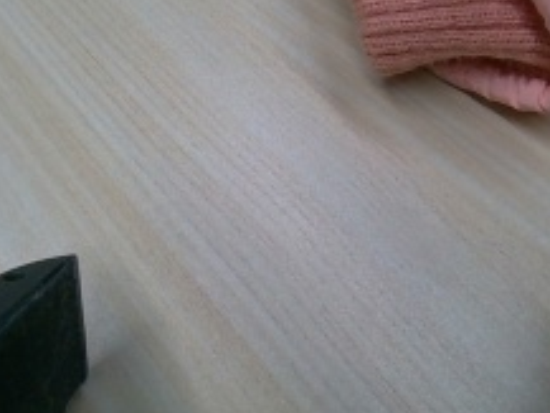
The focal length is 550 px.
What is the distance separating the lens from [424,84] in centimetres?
13.2

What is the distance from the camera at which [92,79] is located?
13.4cm

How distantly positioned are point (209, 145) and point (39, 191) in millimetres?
37

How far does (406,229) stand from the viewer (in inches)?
4.43

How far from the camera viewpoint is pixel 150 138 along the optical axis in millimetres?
125

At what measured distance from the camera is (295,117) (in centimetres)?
12.7

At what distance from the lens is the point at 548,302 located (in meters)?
0.10

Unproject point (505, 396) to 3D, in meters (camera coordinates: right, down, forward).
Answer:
(0.041, 0.034, 0.095)

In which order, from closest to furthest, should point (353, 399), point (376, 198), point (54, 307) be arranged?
point (54, 307) < point (353, 399) < point (376, 198)

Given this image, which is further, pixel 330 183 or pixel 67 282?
pixel 330 183

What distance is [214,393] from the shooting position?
0.10 meters

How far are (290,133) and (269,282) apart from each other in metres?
0.04

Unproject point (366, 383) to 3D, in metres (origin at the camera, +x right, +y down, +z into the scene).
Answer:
(0.016, 0.032, 0.097)

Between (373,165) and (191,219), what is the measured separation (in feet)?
0.13

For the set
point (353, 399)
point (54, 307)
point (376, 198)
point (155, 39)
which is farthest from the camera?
point (155, 39)

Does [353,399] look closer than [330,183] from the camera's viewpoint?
Yes

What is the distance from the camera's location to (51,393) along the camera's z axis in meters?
0.07

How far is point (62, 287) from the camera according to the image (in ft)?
0.25

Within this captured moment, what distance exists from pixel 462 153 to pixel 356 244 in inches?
1.33

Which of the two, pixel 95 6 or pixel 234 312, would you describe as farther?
pixel 95 6

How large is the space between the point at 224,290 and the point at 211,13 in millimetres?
77

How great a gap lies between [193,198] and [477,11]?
67mm

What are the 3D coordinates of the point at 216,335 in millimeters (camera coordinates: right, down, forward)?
(-11, 24, 102)
